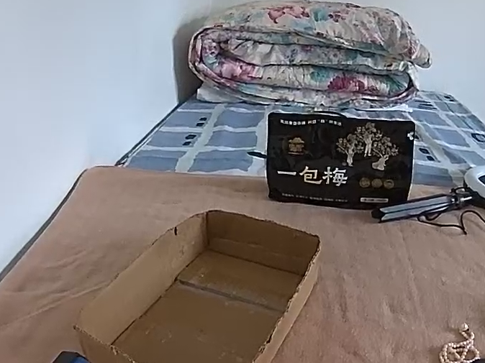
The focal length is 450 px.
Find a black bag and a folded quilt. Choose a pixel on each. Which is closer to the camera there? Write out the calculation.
Black bag: pixel (341, 167), depth ~ 70.1 cm
Folded quilt: pixel (306, 56), depth ~ 128.6 cm
Depths: 70.1 < 128.6
Closer to the camera: black bag
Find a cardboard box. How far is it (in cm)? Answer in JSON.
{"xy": [198, 311], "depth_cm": 49.0}
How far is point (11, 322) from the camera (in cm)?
45.1
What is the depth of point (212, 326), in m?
0.470
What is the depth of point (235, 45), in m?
1.257
